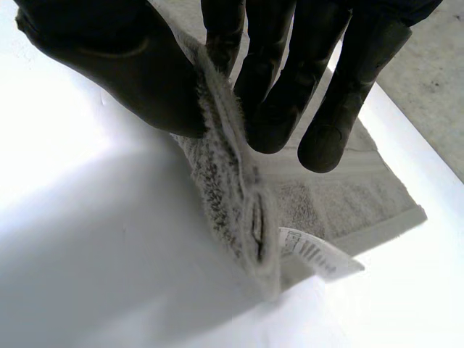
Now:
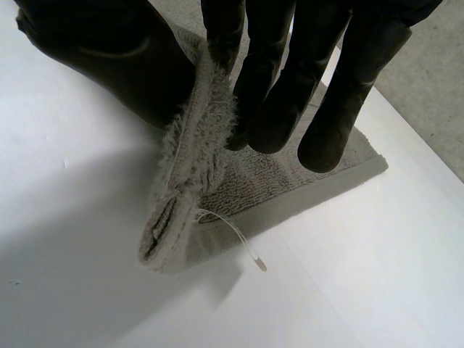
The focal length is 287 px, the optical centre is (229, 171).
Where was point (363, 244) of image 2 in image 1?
[404, 309]
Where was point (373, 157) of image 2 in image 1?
[411, 208]
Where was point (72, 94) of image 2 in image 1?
[130, 149]
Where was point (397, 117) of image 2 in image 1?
[435, 158]
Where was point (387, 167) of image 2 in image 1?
[426, 218]
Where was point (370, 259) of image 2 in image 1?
[411, 326]
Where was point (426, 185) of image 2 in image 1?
out of view
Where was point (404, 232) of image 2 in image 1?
[446, 294]
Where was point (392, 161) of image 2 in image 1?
[431, 209]
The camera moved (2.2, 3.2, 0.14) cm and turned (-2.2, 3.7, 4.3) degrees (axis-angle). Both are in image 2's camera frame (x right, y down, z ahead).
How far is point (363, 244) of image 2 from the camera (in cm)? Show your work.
Match in image 1: (404, 309)
Lens distortion: small
Corrected for the turn = (404, 309) rotated by (2.2, -3.7, -4.3) degrees = (386, 279)
Disparity in y = 279 − 244 = 35 px
Pixels from centre = 279 − 171 = 108 px
Depth = (focal length × move down − pixels from centre × move ahead) ÷ disparity = (287 × 3.2 − 108 × 0.14) ÷ 35 = (918.4 − 15.12) ÷ 35 = 903.28 ÷ 35 = 25.8 cm
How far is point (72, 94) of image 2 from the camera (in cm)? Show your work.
Match in image 1: (130, 149)
Lens distortion: small
Corrected for the turn = (130, 149) rotated by (2.2, -3.7, -4.3) degrees = (107, 146)
Disparity in y = 146 − 94 = 52 px
Pixels from centre = 146 − 171 = -25 px
Depth = (focal length × move down − pixels from centre × move ahead) ÷ disparity = (287 × 3.2 − (-25) × 0.14) ÷ 52 = (918.4 − (-3.5)) ÷ 52 = 921.9 ÷ 52 = 17.7 cm
